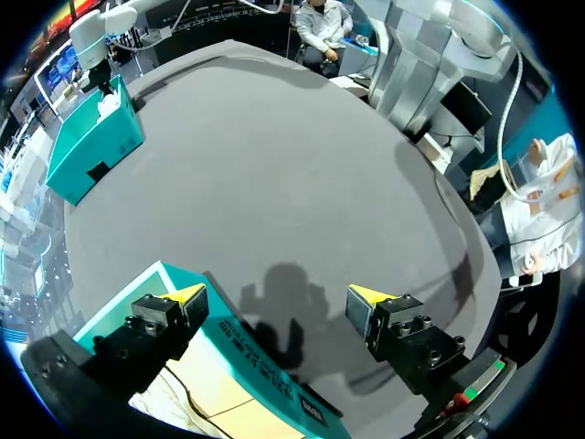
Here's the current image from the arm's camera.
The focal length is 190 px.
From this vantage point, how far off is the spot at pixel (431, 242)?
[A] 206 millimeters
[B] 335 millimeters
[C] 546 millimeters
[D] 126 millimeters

B

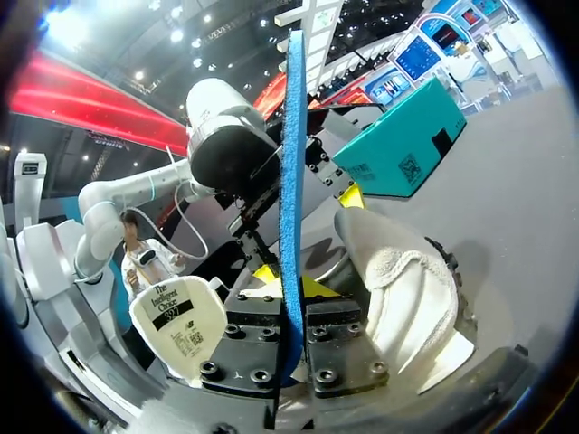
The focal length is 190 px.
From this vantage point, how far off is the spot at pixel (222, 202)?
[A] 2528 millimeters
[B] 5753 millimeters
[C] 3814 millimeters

A

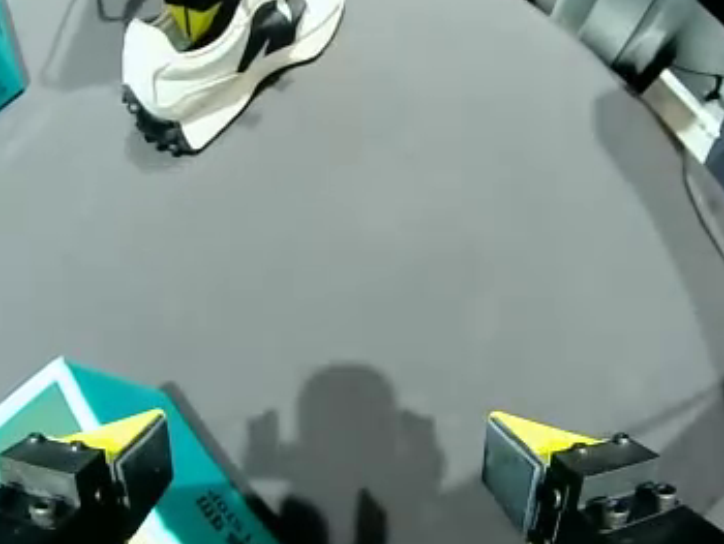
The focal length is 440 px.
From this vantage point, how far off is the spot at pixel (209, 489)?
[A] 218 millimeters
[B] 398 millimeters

A

